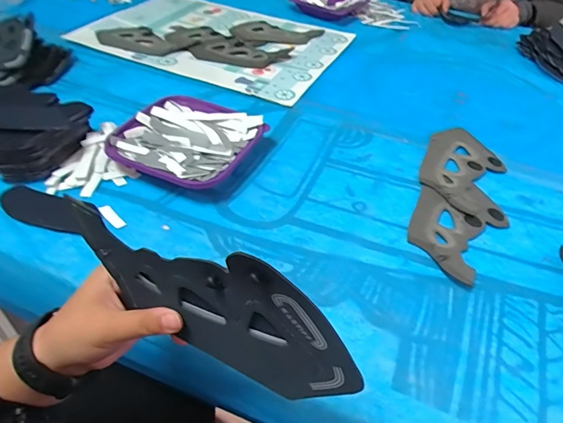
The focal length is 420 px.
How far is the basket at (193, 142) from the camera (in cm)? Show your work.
Edges: (105, 150), (268, 127)
Actual size ≈ 24.2 cm
Apparent size = √((268 − 105)² + (150 − 127)²) = 165 px
Depth = focal length × actual size ÷ apparent size = 420 × 24.2 ÷ 165 = 61.6 cm
